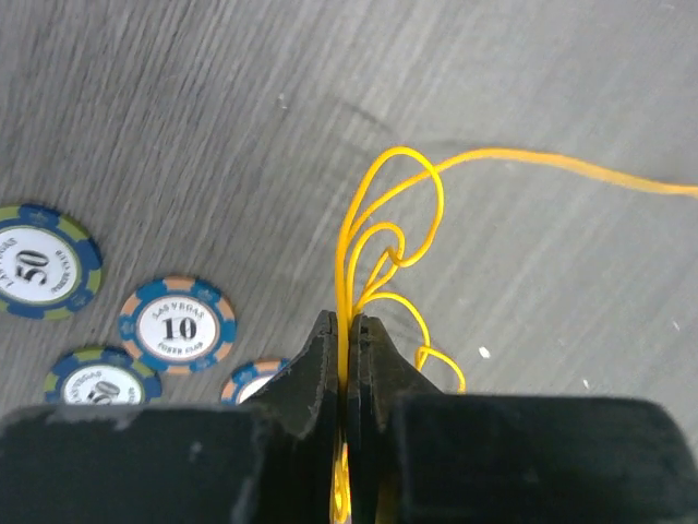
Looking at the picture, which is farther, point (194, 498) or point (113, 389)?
point (113, 389)

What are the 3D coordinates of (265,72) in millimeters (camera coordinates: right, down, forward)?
(-24, -56, 139)

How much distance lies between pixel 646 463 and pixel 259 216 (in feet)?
0.461

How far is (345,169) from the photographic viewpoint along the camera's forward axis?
157 millimetres

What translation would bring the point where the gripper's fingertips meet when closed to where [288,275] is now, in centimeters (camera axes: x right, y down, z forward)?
(-2.2, -1.4, 2.1)

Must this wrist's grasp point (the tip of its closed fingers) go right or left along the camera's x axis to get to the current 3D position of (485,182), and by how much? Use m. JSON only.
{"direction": "right", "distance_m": 0.048}

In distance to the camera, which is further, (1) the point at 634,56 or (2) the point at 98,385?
(2) the point at 98,385

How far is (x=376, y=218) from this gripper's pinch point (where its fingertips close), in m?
0.039

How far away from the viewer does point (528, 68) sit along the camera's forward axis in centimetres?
15.1

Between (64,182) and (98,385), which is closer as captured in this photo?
(64,182)

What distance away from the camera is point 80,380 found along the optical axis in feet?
0.569

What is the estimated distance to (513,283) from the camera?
190 mm

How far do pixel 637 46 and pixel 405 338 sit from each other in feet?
0.436

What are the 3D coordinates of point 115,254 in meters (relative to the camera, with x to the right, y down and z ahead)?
(-0.077, -0.002, 0.157)

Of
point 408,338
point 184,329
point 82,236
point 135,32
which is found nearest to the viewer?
point 135,32

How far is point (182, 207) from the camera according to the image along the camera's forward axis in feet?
0.502

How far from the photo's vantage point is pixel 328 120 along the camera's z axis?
0.148 meters

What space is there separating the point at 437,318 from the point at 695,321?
132 mm

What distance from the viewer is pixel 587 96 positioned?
0.159 m

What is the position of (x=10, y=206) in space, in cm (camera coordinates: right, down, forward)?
(-10.2, -1.7, 14.3)

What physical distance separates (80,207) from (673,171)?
21.3 centimetres

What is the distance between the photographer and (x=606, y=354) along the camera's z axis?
218 millimetres

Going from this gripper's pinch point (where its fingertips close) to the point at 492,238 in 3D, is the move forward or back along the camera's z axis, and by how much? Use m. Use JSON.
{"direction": "forward", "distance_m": 0.029}

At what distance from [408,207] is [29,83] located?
11.8cm

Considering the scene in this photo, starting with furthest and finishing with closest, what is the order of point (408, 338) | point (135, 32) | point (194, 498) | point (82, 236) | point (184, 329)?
point (408, 338) → point (184, 329) → point (82, 236) → point (135, 32) → point (194, 498)

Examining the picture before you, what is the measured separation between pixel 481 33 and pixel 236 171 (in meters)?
0.088

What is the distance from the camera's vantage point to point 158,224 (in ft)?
0.506
